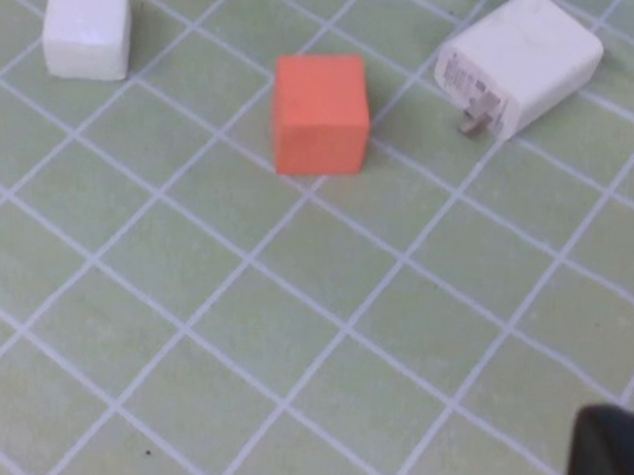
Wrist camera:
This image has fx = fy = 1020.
Operator: How wide is the white plug, so I know how far to open the claw, in cm? Answer in a sentence.
Robot: Width-wise, the white plug comes in at 6 centimetres.
Operator: Please report the distance between the lens and the white plug. I need it in cm. Answer in a sentence.
Robot: From the lens, the white plug is about 45 centimetres away.
